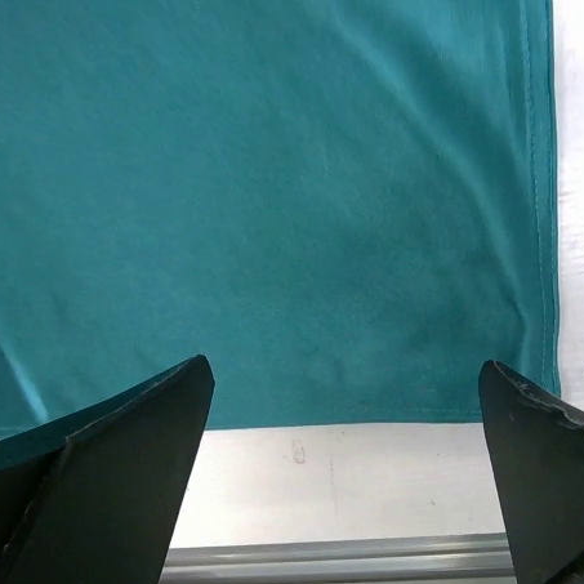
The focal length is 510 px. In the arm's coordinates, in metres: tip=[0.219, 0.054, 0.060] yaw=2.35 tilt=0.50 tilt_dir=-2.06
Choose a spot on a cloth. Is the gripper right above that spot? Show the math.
Cloth: at (301, 192)
Going straight down, the gripper lands at: (370, 308)
Gap right in the picture ≈ -0.026 m
Gap up in the picture ≈ 0.044 m
Picture right, in the arm's axes = (cos(yaw), sin(yaw)) = (cos(2.35), sin(2.35)) = (-0.703, 0.711)
Picture up, in the arm's axes = (-sin(yaw), cos(yaw)) = (-0.711, -0.703)
Move = gap right * picture right + gap up * picture up = -0.026 * (-0.703, 0.711) + 0.044 * (-0.711, -0.703) = (-0.013, -0.049) m
Target = tip + move = (0.219, 0.054) + (-0.013, -0.049) = (0.206, 0.005) m
Length of the move = sqrt((-0.013)^2 + (-0.049)^2) = 0.051 m
Lined up (within 0.02 m)? 0.051 >= 0.02, so no
